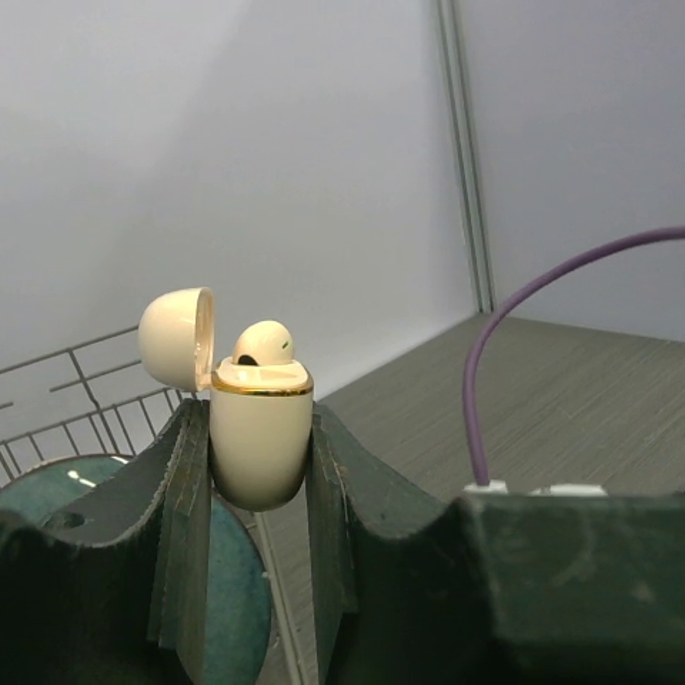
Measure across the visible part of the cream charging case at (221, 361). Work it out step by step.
Physical size ≈ 5.2 cm
Endpoints: (179, 292), (298, 489)
Size in pixels = √((298 - 179)² + (489 - 292)²) = 230 px
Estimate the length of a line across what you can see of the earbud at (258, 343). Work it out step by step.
Physical size ≈ 1.2 cm
Endpoints: (237, 343), (291, 343)
Size in pixels = 291 - 237 = 54 px
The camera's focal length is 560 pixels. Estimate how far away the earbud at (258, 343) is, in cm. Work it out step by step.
Depth = focal length × physical size / size in pixels = 560 × 1.2 / 54 = 12.4 cm
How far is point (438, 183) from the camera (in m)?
0.98
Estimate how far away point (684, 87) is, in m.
0.69
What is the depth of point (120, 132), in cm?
69.7
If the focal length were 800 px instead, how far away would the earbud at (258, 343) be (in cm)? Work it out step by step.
Depth = focal length × physical size / size in pixels = 800 × 1.2 / 54 = 17.8 cm
